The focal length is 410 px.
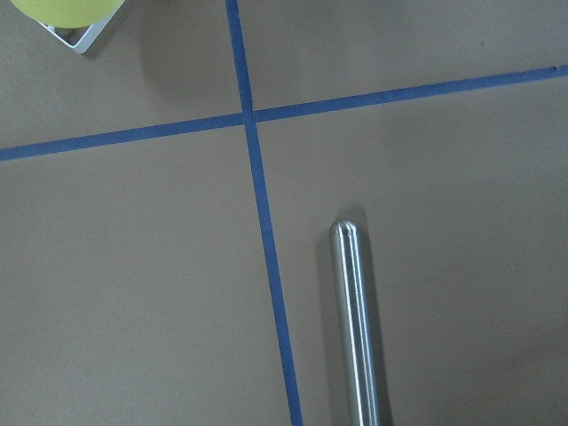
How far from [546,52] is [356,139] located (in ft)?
0.587

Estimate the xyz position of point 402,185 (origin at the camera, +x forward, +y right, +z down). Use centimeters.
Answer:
(35.0, 10.0, -2.6)

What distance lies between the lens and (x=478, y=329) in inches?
14.00

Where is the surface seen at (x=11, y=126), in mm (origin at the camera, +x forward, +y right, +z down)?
(340, -226, -74)

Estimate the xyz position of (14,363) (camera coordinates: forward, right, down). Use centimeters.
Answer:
(34.6, -22.7, 12.5)

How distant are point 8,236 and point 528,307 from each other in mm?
445

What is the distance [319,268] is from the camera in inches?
13.81

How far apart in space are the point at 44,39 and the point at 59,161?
0.330ft

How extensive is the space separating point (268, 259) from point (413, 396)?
17.2 centimetres

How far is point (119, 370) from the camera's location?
0.348 metres

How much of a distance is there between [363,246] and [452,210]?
3.21 inches

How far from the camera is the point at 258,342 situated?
13.82 inches

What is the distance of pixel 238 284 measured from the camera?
34.9cm

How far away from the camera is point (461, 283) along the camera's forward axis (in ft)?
1.162

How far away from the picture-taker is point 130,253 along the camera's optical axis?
1.134 ft

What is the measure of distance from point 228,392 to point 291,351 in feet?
0.211

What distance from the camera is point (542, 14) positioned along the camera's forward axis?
34.9 centimetres

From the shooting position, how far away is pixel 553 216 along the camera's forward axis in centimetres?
35.4
